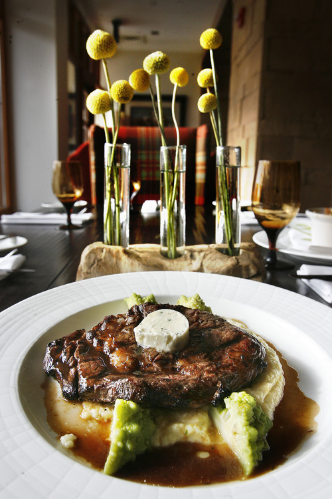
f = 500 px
Operator: Would you mind estimating how wide the stemmed wine glass at x=275, y=201 is? (Unit: cm)
Robot: 6.4
Operator: Which object is physically larger, the glass cylinder vase at x=172, y=200 or the wooden log vase holder?
Robot: wooden log vase holder
Operator: size check: the stemmed wine glass at x=275, y=201 or the mashed potato, which wins?
Robot: mashed potato
Operator: Which is farther from the spot the photo was taken from, the glass cylinder vase at x=172, y=200 or the mashed potato?
Robot: glass cylinder vase
